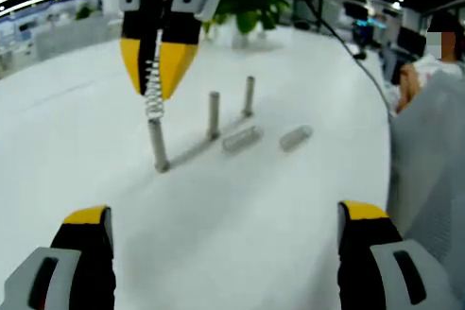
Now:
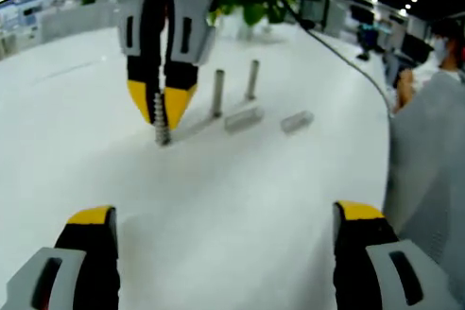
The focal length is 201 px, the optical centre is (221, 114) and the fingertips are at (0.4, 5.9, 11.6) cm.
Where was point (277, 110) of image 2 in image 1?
[275, 126]
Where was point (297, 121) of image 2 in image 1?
[296, 137]
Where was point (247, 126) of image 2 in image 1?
[245, 146]
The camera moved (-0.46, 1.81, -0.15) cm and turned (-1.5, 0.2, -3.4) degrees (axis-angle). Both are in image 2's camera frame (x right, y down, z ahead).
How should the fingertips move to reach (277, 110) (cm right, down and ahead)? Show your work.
Match in image 1: (275, 126)
Lens distortion: too large to triangulate
Depth: about 27.8 cm
Right of the camera: about 7.9 cm
Down from the camera: about -0.6 cm
From the fingertips = (right, down, depth) - fingertips = (7.9, -0.6, 27.8) - (0.4, 5.9, 11.6) = (7.5, -6.5, 16.2) cm
Would closing now pinch that exact spot? no
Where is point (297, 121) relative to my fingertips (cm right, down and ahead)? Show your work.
Match in image 1: (296, 137)
Lens distortion: too large to triangulate
Depth: about 24.0 cm
Right of the camera: about 9.5 cm
Down from the camera: about 0.9 cm
From the fingertips = (right, down, depth) - fingertips = (9.5, 0.9, 24.0) - (0.4, 5.9, 11.6) = (9.1, -5.0, 12.4) cm
Would closing now pinch that exact spot? no
